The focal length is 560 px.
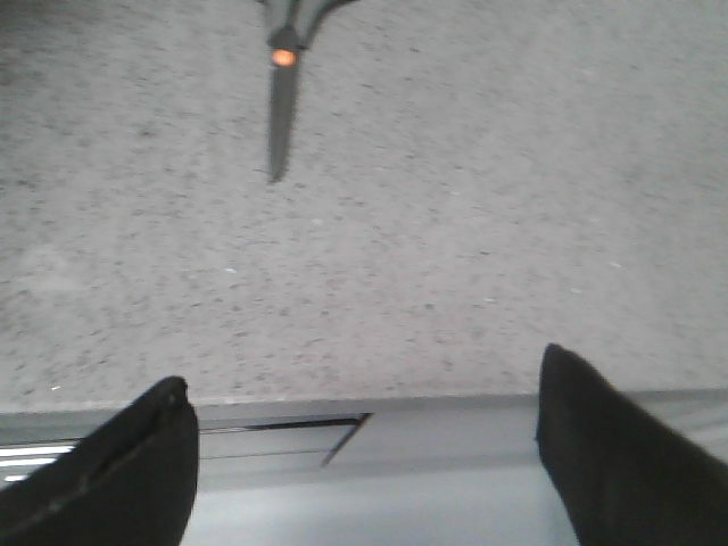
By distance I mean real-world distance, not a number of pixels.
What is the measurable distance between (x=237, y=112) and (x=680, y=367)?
0.27m

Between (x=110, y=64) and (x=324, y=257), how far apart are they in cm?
16.6

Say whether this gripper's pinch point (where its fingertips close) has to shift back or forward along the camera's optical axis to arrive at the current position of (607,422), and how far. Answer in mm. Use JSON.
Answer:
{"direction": "back", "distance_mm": 28}

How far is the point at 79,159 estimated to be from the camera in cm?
28.9

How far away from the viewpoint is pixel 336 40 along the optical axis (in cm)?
34.8

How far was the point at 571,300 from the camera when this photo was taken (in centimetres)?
29.4

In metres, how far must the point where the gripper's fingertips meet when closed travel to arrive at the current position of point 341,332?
0.15

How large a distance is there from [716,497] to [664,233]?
0.29 meters

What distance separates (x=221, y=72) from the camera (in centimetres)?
32.5

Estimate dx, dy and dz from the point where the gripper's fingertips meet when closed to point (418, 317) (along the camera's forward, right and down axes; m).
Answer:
(0.163, 0.026, -0.003)

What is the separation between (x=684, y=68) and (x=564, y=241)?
173 millimetres

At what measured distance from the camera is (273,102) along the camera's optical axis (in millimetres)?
318

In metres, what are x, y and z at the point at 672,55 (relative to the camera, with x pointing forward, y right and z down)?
(0.383, 0.212, -0.139)

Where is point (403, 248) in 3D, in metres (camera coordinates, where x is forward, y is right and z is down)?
(0.293, 0.022, -0.006)

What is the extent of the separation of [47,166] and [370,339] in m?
0.18

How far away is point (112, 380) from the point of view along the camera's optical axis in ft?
0.81

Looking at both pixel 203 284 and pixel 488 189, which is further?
pixel 488 189

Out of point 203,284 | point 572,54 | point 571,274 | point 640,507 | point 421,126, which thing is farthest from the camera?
point 572,54

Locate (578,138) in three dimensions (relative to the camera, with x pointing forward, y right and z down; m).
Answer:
(0.341, 0.132, -0.073)

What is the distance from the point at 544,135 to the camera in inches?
13.30

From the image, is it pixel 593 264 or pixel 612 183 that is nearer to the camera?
pixel 593 264

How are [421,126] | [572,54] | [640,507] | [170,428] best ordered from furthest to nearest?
[572,54] → [421,126] → [170,428] → [640,507]

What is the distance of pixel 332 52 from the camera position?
1.127 feet

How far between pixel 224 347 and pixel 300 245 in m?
0.06

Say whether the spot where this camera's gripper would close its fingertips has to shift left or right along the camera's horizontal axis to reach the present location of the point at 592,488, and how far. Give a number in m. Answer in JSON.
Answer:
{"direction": "right", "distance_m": 0.035}

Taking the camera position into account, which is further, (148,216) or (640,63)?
(640,63)

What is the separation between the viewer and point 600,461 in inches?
3.57
